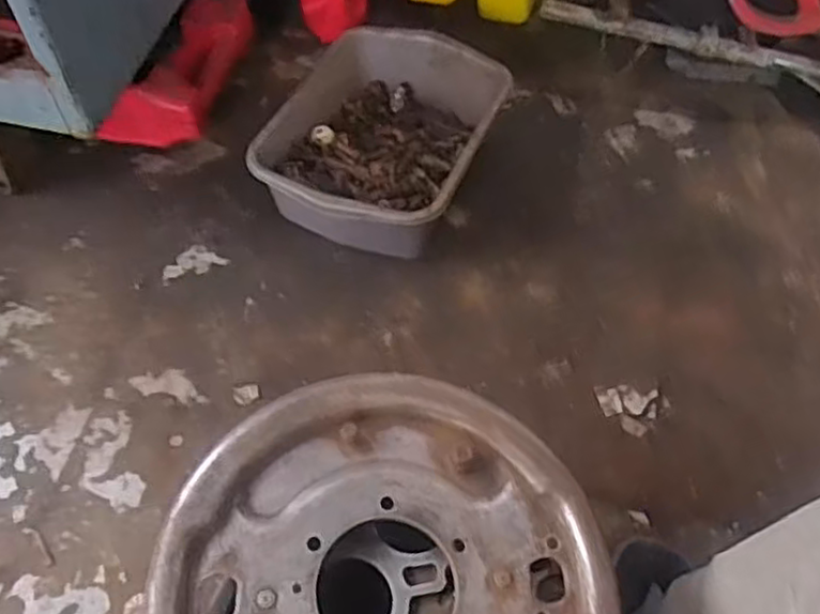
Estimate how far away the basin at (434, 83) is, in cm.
104.9
